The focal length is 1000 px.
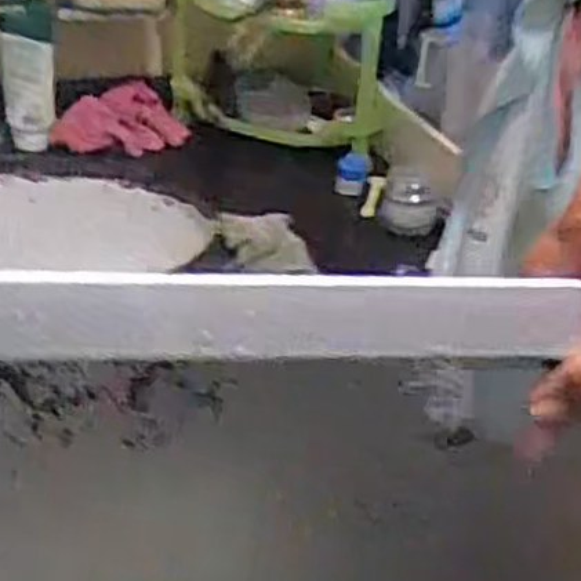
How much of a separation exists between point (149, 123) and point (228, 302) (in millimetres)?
935

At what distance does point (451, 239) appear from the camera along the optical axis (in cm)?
103.1

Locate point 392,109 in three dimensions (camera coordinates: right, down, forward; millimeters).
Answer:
(114, -204, 1185)

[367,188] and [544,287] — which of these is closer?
[544,287]

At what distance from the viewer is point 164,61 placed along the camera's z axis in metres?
1.230

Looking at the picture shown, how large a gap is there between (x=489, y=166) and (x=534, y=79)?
104 millimetres

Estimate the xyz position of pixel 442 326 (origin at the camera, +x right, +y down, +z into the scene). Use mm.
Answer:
(53, 13, 359)

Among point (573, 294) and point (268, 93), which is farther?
point (268, 93)

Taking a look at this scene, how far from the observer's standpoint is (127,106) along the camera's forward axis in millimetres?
1240

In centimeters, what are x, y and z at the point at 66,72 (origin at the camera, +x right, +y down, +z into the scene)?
(-26.5, -25.6, 120.3)

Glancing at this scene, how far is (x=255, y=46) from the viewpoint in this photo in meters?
1.225

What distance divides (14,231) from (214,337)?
889 millimetres

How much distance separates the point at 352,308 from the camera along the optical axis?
1.150ft

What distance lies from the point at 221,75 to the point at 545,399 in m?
0.927

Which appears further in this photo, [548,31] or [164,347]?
[548,31]

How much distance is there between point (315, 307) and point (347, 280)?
0.57 inches

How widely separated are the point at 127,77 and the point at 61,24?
0.115 m

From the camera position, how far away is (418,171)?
3.857 feet

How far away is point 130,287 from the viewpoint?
0.330 meters

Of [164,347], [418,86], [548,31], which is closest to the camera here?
[164,347]

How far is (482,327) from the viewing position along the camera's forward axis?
1.183 ft

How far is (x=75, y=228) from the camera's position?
3.994 feet

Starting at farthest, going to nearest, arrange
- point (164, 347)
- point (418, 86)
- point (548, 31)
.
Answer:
1. point (418, 86)
2. point (548, 31)
3. point (164, 347)
